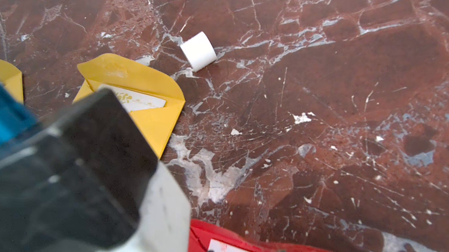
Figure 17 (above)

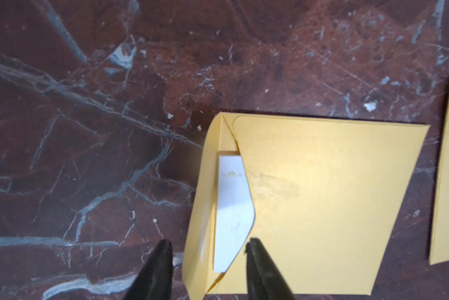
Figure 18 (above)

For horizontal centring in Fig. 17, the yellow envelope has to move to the right.
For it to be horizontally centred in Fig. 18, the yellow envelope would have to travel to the left.
